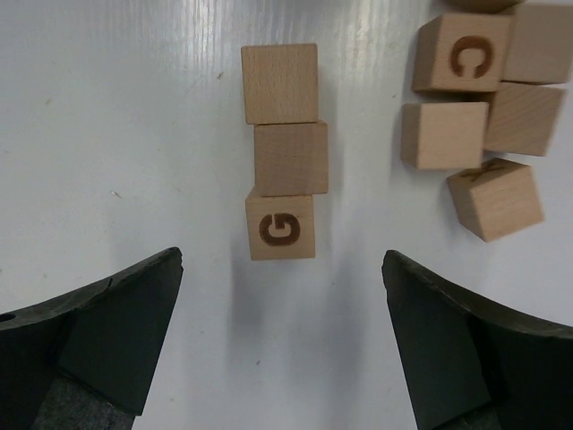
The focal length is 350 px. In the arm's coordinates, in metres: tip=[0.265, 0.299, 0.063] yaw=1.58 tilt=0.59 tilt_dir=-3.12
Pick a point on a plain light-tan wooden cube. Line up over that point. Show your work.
Plain light-tan wooden cube: pixel (496, 197)
Going straight down, the gripper lands at: (282, 247)
Offset right in the picture ≈ 0.101 m
Offset up in the picture ≈ 0.020 m
Picture right, in the arm's axes = (cos(yaw), sin(yaw)) = (cos(1.58), sin(1.58)) = (-0.009, 1.000)
Picture up, in the arm's axes = (-sin(yaw), cos(yaw)) = (-1.000, -0.009)
Move = offset right × picture right + offset up × picture up = 0.101 × (-0.009, 1.000) + 0.020 × (-1.000, -0.009) = (-0.021, 0.101) m
Target = tip + move = (0.265, 0.299) + (-0.021, 0.101) = (0.244, 0.400) m
Distance to move = √((-0.021)² + 0.101²) = 0.103 m
Lined up before moving (within 0.02 m)? 0.103 ≥ 0.02, so no
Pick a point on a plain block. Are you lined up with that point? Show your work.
Plain block: pixel (442, 133)
Going straight down, the gripper lands at: (282, 247)
Offset right in the picture ≈ 0.072 m
Offset up in the picture ≈ 0.049 m
Picture right, in the arm's axes = (cos(yaw), sin(yaw)) = (cos(1.58), sin(1.58)) = (-0.009, 1.000)
Picture up, in the arm's axes = (-sin(yaw), cos(yaw)) = (-1.000, -0.009)
Move = offset right × picture right + offset up × picture up = 0.072 × (-0.009, 1.000) + 0.049 × (-1.000, -0.009) = (-0.050, 0.072) m
Target = tip + move = (0.265, 0.299) + (-0.050, 0.072) = (0.215, 0.371) m
Distance to move = √((-0.050)² + 0.072²) = 0.088 m
Lined up (within 0.02 m)? 0.088 ≥ 0.02, so no
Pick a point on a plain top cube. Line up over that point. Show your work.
Plain top cube: pixel (540, 53)
Going straight down, the gripper lands at: (282, 247)
Offset right in the picture ≈ 0.110 m
Offset up in the picture ≈ 0.083 m
Picture right, in the arm's axes = (cos(yaw), sin(yaw)) = (cos(1.58), sin(1.58)) = (-0.009, 1.000)
Picture up, in the arm's axes = (-sin(yaw), cos(yaw)) = (-1.000, -0.009)
Move = offset right × picture right + offset up × picture up = 0.110 × (-0.009, 1.000) + 0.083 × (-1.000, -0.009) = (-0.084, 0.109) m
Target = tip + move = (0.265, 0.299) + (-0.084, 0.109) = (0.181, 0.408) m
Distance to move = √((-0.084)² + 0.109²) = 0.138 m
Lined up before moving (within 0.02 m)? 0.138 ≥ 0.02, so no
